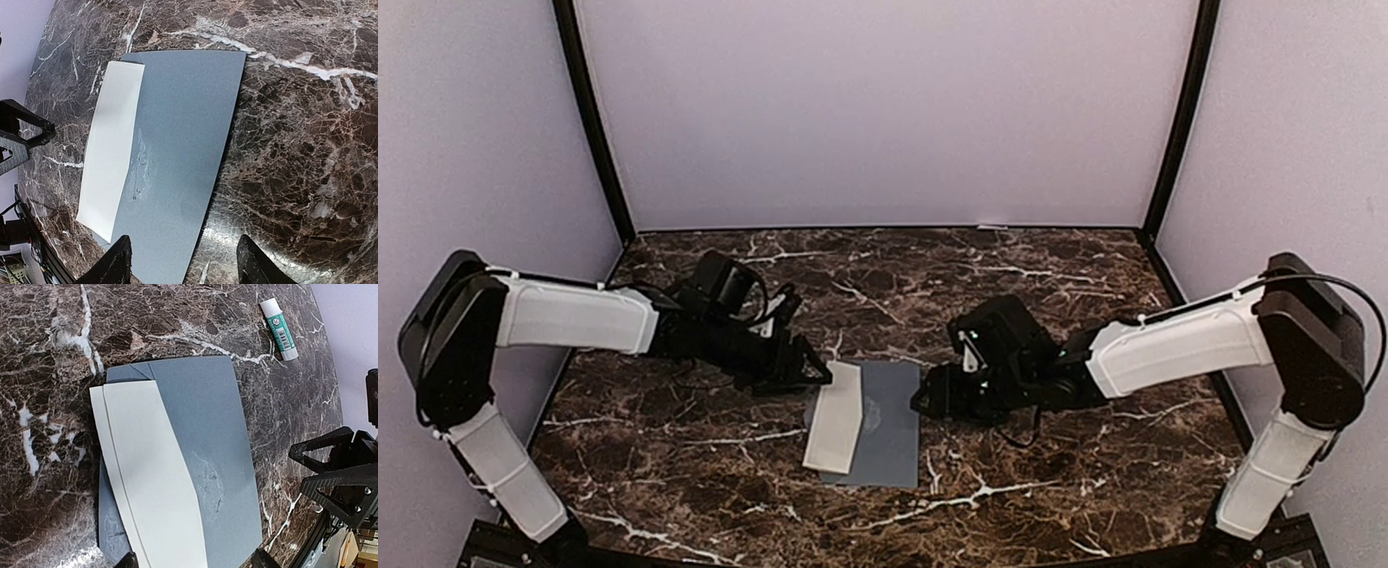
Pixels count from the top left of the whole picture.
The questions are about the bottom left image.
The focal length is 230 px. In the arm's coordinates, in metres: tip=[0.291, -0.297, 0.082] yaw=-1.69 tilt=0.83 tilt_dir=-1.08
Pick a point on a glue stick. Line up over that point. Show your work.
Glue stick: pixel (279, 327)
Spot straight below the gripper: (130, 524)
Offset right in the picture ≈ 0.196 m
Offset up in the picture ≈ 0.207 m
Picture right, in the arm's axes = (cos(yaw), sin(yaw)) = (cos(-1.69), sin(-1.69)) = (-0.119, -0.993)
Picture up, in the arm's axes = (-sin(yaw), cos(yaw)) = (0.993, -0.119)
Move = offset right * picture right + offset up * picture up = 0.196 * (-0.119, -0.993) + 0.207 * (0.993, -0.119) = (0.182, -0.219) m
Goal = tip + move = (0.291, -0.297) + (0.182, -0.219) = (0.473, -0.516) m
Distance to move = sqrt(0.182^2 + (-0.219)^2) = 0.285 m
Lined up before moving (within 0.02 m)? 0.285 >= 0.02, so no
